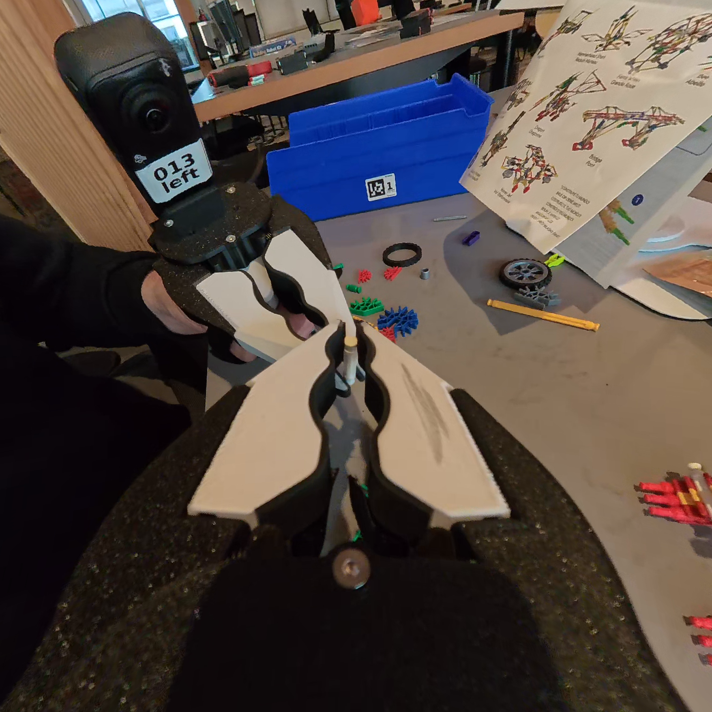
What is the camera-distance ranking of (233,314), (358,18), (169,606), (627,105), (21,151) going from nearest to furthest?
(169,606), (233,314), (627,105), (21,151), (358,18)

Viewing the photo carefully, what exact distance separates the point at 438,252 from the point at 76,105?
66.4 cm

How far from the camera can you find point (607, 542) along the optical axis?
16.8cm

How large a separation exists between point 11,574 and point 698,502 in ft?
1.161

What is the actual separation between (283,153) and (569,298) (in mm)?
370

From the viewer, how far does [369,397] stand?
112 millimetres

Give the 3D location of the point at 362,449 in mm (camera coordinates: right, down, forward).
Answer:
(4, 67, 230)

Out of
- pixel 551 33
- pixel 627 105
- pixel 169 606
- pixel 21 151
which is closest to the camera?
pixel 169 606

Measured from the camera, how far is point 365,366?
0.394 feet

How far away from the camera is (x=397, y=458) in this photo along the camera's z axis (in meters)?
0.074

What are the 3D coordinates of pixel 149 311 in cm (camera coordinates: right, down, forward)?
(-20.3, -4.3, 31.9)

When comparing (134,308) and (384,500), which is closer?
(384,500)

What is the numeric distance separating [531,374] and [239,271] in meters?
0.216

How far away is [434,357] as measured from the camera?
0.275m

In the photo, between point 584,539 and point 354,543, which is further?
point 354,543

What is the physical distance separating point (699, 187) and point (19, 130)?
3.246 feet

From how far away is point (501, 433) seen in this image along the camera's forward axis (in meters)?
0.082

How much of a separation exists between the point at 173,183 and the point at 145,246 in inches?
25.75

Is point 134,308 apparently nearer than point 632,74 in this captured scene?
No

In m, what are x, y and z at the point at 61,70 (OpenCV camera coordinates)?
(-0.115, -0.111, 0.128)

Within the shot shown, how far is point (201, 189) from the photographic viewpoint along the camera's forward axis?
20.6 centimetres

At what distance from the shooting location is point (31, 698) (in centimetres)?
4.1

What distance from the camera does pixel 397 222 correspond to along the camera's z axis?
1.465 feet
